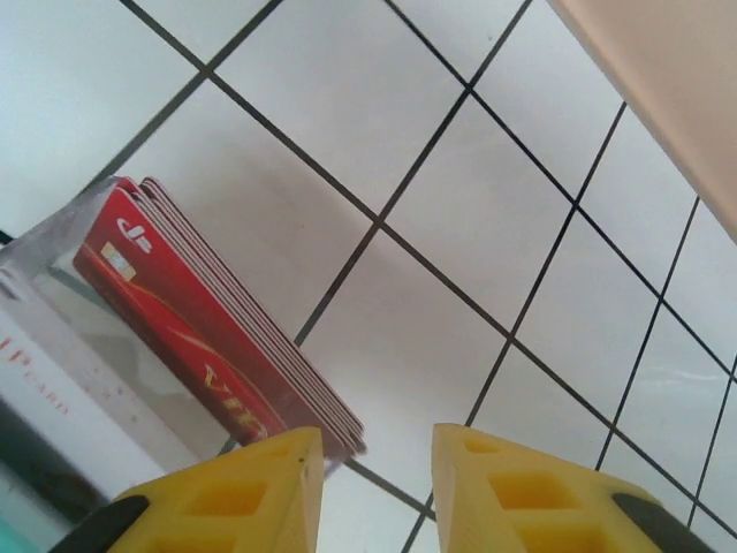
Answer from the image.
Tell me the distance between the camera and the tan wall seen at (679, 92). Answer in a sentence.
The distance from the camera to the tan wall seen at (679, 92) is 32.0 centimetres.

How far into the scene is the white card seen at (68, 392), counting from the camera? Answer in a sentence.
From the lens, the white card seen at (68, 392) is about 11.4 centimetres away.

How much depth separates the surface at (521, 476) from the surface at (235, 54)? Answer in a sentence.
Behind the surface at (521, 476), at a greater camera distance, sits the surface at (235, 54), by 12.6 centimetres.

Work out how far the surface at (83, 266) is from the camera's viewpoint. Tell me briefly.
The surface at (83, 266) is at a depth of 13.0 centimetres.

